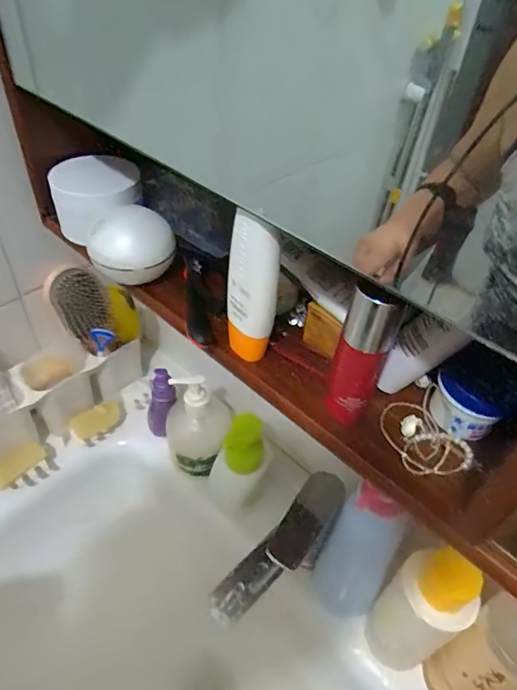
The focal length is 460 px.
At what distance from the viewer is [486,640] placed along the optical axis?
15.77 inches

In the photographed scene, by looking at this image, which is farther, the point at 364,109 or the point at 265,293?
the point at 364,109

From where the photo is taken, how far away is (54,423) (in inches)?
24.91

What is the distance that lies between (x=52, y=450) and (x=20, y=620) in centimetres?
19.6

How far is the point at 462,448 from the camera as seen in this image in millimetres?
319

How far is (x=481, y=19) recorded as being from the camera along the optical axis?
5.130ft

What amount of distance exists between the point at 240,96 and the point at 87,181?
0.534m

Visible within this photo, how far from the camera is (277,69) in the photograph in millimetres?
821

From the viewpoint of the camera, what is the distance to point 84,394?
2.101 ft

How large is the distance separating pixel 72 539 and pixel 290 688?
1.060ft

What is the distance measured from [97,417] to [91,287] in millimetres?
181

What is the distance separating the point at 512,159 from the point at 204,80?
0.508 m

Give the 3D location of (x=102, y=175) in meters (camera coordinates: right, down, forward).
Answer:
(-0.148, -0.162, 0.435)

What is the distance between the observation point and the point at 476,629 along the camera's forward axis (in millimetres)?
409

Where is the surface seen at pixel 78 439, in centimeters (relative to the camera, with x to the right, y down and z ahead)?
(-24.3, 12.7, 63.4)

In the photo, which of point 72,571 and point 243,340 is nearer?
point 243,340

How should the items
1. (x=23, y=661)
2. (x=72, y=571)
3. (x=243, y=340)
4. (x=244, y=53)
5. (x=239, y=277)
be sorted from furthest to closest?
(x=244, y=53)
(x=72, y=571)
(x=23, y=661)
(x=243, y=340)
(x=239, y=277)

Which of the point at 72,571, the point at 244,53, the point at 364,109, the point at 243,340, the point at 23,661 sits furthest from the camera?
the point at 364,109

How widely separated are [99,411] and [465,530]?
1.636 feet

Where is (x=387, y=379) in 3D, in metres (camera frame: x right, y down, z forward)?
(0.093, 0.024, 0.335)

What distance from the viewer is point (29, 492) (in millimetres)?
608

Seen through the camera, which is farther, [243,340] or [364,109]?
[364,109]

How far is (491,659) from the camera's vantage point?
396 mm
